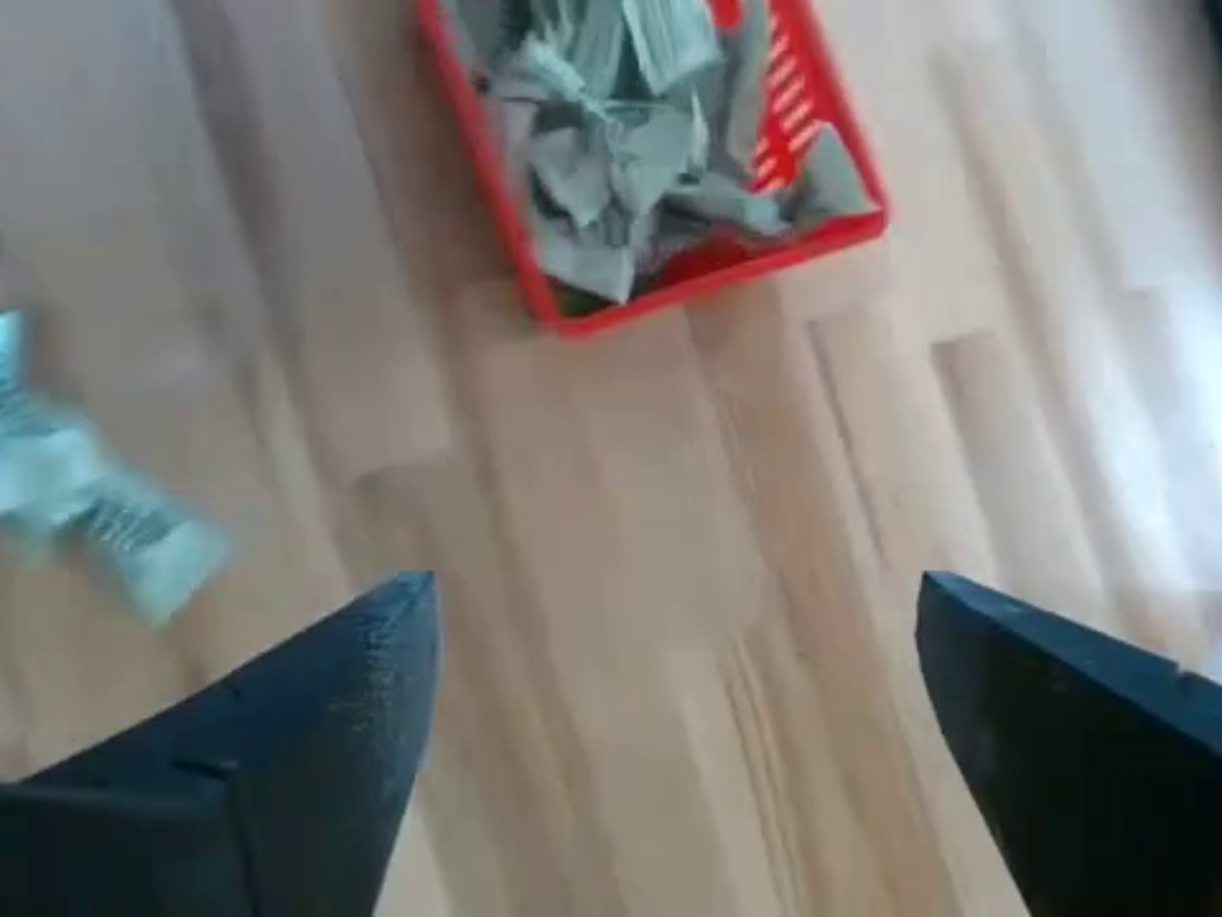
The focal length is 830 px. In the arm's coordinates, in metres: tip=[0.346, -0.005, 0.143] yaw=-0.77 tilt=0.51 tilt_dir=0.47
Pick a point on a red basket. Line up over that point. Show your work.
Red basket: at (810, 105)
Going straight down, the gripper lands at: (556, 580)
Offset right in the picture ≈ 0.070 m
Offset up in the picture ≈ 0.142 m
Picture right, in the arm's axes = (cos(yaw), sin(yaw)) = (cos(-0.77), sin(-0.77)) = (0.718, -0.696)
Picture up, in the arm's axes = (-sin(yaw), cos(yaw)) = (0.696, 0.718)
Move = offset right × picture right + offset up × picture up = 0.070 × (0.718, -0.696) + 0.142 × (0.696, 0.718) = (0.149, 0.053) m
New position = tip + move = (0.346, -0.005) + (0.149, 0.053) = (0.495, 0.048) m
Distance to move = √(0.149² + 0.053²) = 0.158 m
Lined up already (within 0.02 m)? 0.158 ≥ 0.02, so no
